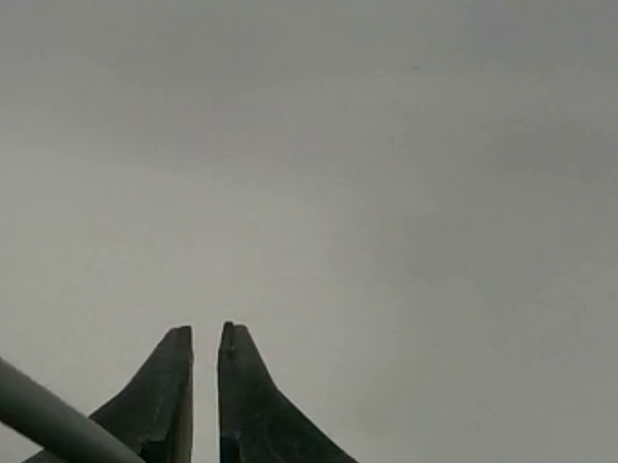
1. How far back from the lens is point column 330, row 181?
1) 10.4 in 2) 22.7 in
1
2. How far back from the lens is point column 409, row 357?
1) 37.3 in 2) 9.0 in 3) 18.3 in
2
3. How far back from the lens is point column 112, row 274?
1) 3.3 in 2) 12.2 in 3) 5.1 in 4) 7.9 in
2
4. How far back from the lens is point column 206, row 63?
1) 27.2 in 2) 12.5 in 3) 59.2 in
2
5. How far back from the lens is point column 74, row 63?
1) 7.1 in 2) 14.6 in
2
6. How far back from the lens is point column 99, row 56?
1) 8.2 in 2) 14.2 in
2
